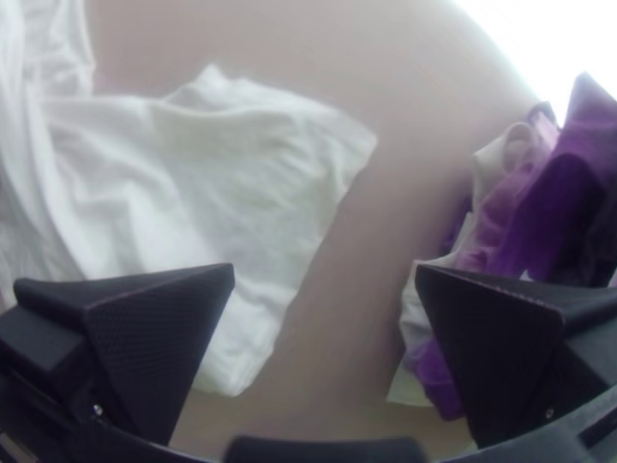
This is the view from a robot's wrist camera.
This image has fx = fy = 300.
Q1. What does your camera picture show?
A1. It shows my black gripper fingers over a light surface with white cloth on one side and a heap of purple and white cloth on the other.

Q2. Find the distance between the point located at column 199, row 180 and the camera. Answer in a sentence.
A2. From where the picture was taken, the point located at column 199, row 180 is about 21.6 cm away.

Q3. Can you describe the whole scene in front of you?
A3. I see a pale, pinkish-beige surface with white fabric spread out on the left and a pile of purple, pinkish and white fabric on the right. My two black gripper fingers reach in from the bottom corners. The top right corner is very bright.

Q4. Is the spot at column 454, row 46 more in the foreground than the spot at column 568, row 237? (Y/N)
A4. N

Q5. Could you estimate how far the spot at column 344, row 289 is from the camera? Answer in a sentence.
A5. The z-distance from the camera to the spot at column 344, row 289 is 23.9 cm.

